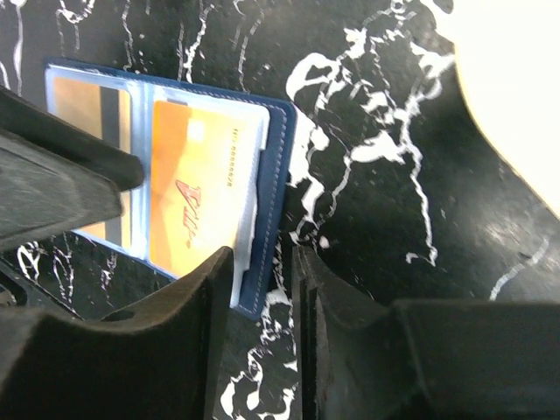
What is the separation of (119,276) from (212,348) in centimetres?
14.3

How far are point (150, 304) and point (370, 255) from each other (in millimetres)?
88

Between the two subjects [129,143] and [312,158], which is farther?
[129,143]

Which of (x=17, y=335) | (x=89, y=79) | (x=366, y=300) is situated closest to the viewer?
(x=17, y=335)

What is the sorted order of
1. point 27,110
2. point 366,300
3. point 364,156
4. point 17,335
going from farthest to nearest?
point 27,110 → point 364,156 → point 366,300 → point 17,335

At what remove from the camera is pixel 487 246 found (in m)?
0.118

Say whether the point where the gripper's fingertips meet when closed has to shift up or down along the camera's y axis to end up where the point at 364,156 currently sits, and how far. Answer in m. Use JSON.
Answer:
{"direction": "up", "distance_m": 0.038}

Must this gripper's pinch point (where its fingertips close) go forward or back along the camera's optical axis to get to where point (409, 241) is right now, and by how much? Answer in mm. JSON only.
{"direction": "back", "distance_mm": 19}

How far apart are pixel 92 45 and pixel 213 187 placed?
0.105m

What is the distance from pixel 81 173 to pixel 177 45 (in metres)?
0.079

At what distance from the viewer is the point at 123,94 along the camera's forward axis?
166 mm

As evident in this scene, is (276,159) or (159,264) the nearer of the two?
(276,159)

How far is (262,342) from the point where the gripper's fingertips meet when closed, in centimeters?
5.8

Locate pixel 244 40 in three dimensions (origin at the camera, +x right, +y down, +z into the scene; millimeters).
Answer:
(-15, -70, 139)

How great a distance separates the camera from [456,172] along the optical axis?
0.117 metres

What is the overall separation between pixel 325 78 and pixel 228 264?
82 mm

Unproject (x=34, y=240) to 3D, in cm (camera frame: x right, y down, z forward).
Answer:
(-7.8, 0.9, 10.8)

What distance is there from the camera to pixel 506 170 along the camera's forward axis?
0.360ft

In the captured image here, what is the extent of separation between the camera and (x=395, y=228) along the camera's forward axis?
131 mm

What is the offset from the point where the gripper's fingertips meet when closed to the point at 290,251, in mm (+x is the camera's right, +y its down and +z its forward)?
(13, 0, 6)

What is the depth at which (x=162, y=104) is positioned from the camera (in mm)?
157

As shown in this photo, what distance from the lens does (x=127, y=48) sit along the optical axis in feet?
0.550

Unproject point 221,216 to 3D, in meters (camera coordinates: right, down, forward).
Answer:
(-0.027, 0.001, 0.156)

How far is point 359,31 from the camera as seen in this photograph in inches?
4.67

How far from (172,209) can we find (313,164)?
0.075m

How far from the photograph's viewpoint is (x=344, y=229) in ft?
0.463

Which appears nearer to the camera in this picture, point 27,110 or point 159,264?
point 27,110
